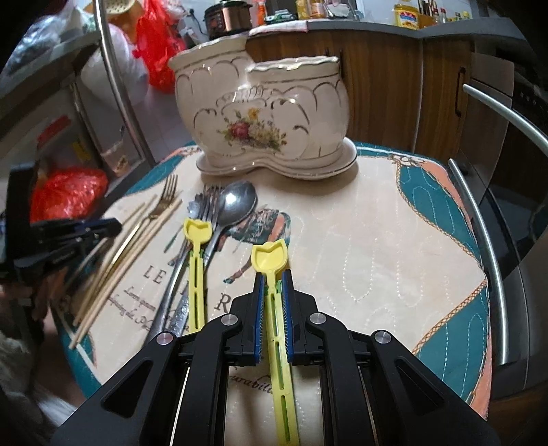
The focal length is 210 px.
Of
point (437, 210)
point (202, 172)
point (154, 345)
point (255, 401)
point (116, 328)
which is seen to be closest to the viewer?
point (154, 345)

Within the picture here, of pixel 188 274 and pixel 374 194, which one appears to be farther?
pixel 374 194

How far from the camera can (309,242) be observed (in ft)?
0.51

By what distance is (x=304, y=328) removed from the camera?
0.242 feet

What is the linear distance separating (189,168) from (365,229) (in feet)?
0.79

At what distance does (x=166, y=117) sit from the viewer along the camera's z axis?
0.86 metres

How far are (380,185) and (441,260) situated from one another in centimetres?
9.4

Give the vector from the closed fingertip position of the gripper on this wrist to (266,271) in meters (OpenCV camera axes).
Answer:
(-0.006, -0.008, 0.006)

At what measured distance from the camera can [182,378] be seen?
0.185 feet

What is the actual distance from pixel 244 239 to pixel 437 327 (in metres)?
0.16

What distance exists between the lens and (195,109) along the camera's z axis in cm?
16.3

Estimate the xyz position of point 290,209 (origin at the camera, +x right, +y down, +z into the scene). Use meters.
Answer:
(0.014, -0.016, 0.184)

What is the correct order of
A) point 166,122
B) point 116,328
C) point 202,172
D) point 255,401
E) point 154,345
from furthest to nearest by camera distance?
1. point 166,122
2. point 202,172
3. point 116,328
4. point 255,401
5. point 154,345

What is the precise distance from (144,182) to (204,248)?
0.650 feet

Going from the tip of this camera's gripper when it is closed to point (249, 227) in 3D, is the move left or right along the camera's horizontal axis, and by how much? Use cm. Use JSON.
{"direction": "left", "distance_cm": 2.2}

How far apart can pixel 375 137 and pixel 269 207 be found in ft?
3.22

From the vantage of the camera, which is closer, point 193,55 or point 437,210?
point 193,55

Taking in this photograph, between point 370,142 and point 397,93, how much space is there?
1.020 feet

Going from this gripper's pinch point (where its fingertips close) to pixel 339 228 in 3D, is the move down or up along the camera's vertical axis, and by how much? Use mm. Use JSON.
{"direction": "up", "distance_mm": 35}

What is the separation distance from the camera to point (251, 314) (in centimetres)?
8.2

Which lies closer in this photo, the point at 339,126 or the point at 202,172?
the point at 339,126

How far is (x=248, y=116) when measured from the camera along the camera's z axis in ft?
0.54

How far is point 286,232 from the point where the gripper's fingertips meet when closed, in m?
0.05

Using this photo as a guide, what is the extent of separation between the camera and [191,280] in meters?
0.14

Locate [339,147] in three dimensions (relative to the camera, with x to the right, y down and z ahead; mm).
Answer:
(61, -75, 183)

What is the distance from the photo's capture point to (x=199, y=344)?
0.06 metres

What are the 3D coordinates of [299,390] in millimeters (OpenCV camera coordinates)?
(13, 86, 87)
